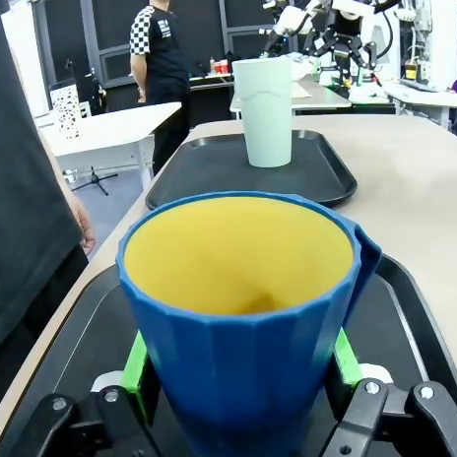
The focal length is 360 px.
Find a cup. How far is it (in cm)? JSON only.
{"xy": [262, 79], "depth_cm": 45.6}
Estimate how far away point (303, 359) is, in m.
0.090
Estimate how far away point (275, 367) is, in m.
0.086
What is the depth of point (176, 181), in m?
0.490
